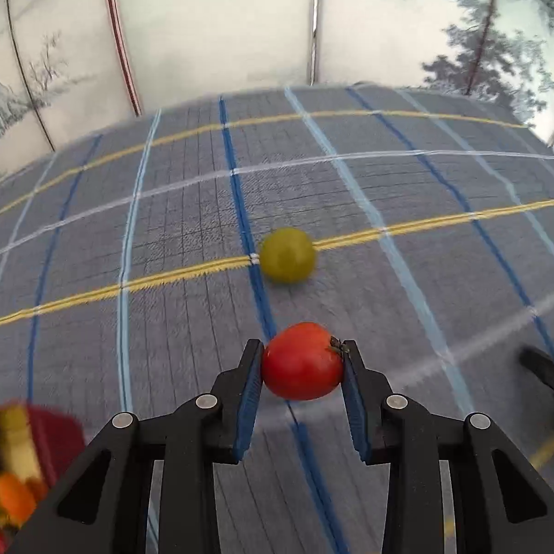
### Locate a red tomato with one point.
x=302, y=362

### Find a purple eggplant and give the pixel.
The camera can't see the purple eggplant from here.

